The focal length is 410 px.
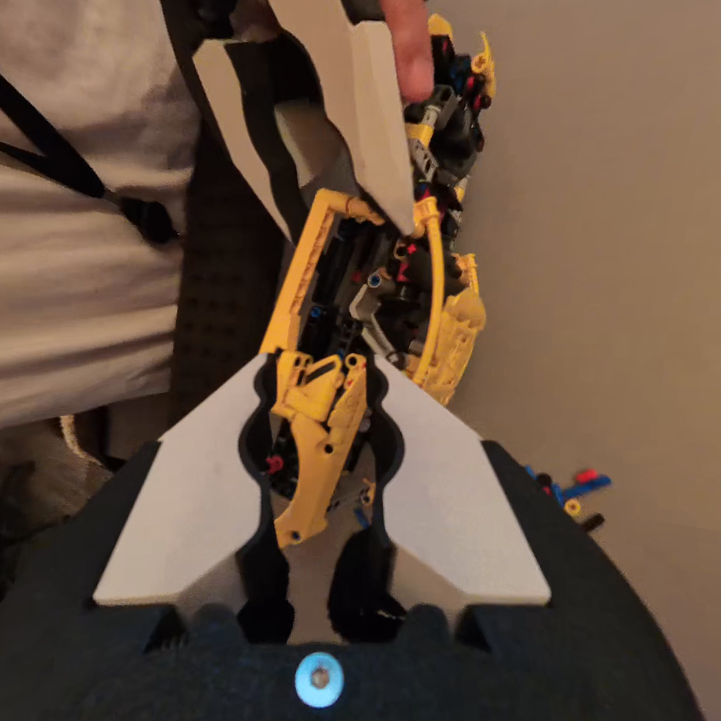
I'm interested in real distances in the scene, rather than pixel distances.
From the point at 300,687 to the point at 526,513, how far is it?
0.050 meters

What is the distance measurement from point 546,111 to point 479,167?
43 millimetres

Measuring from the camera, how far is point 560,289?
0.254 metres

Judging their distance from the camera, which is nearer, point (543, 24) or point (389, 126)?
point (389, 126)

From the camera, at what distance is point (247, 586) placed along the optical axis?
6.6cm

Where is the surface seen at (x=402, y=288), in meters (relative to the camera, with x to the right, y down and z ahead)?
(0.018, -0.031, 0.193)

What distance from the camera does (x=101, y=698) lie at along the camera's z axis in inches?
1.62

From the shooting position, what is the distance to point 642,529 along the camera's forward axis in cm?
22.4

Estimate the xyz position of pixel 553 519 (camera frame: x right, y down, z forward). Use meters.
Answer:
(0.035, 0.030, 0.075)

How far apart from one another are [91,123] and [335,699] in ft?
1.201

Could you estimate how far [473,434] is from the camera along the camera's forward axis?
0.097m

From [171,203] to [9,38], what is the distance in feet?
0.457

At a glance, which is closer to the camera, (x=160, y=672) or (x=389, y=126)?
(x=160, y=672)

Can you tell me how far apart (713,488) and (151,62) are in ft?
1.437

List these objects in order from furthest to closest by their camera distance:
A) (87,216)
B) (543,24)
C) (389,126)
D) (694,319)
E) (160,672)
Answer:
(87,216), (543,24), (694,319), (389,126), (160,672)

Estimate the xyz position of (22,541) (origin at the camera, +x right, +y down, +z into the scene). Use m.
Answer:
(-1.689, 0.907, 1.788)

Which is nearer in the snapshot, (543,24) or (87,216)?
(543,24)

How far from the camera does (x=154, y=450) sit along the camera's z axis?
0.085 meters

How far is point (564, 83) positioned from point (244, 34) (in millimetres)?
186

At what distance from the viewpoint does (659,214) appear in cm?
23.7

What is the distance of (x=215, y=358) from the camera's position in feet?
1.125

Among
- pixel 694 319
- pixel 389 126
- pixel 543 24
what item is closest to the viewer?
pixel 389 126

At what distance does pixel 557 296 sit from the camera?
25.4cm
